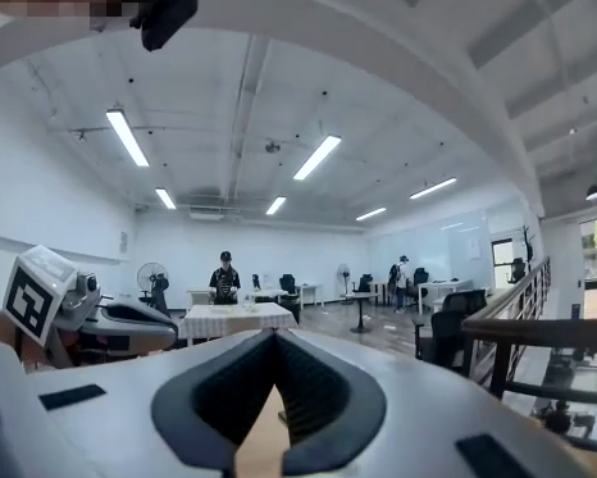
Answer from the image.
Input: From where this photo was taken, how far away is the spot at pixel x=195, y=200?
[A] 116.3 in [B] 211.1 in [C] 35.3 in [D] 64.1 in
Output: B
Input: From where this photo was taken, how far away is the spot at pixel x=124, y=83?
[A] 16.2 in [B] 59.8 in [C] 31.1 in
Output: B
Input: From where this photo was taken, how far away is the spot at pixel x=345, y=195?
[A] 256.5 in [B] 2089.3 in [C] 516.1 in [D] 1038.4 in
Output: A
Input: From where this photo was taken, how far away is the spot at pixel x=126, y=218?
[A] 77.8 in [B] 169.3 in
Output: B
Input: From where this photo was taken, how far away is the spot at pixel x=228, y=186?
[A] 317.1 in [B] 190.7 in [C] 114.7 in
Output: B
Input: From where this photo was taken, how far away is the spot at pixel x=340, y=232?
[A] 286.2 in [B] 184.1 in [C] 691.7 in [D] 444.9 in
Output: A
